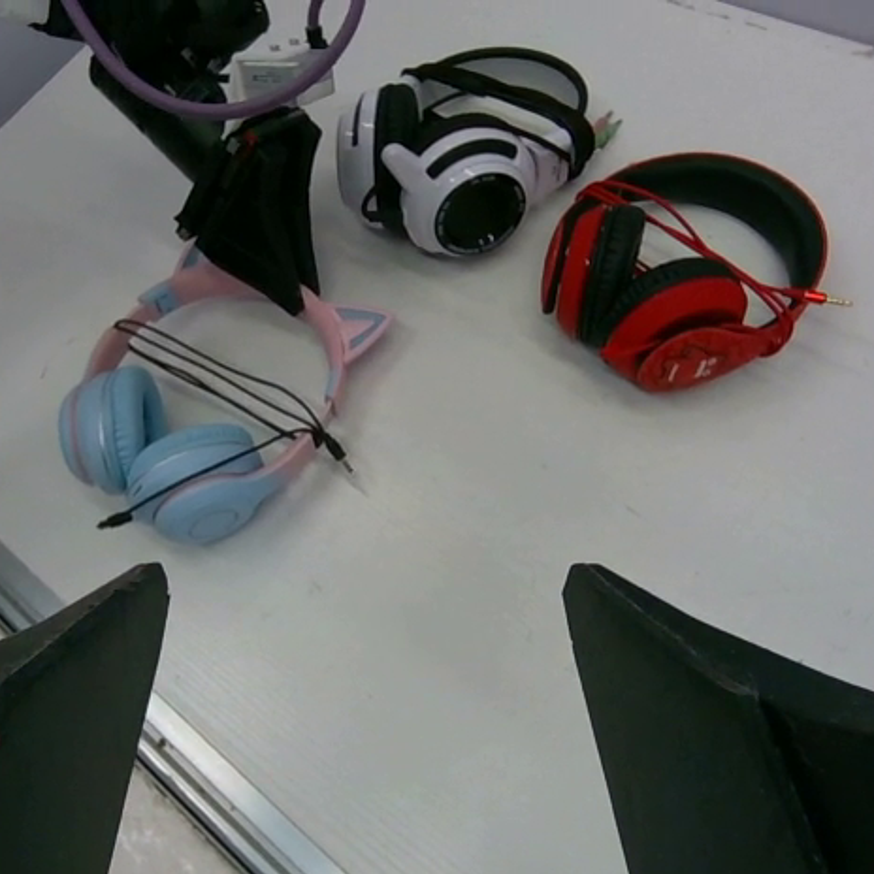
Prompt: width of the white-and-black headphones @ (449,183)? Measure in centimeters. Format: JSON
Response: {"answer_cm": 17.9}

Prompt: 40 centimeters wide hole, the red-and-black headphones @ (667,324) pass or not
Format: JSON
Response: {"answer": true}

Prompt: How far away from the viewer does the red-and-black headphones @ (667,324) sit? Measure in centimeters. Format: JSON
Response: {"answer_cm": 42.1}

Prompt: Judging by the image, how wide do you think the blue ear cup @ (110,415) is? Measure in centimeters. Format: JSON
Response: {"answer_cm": 6.0}

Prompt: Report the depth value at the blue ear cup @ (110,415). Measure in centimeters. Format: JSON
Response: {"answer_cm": 46.3}

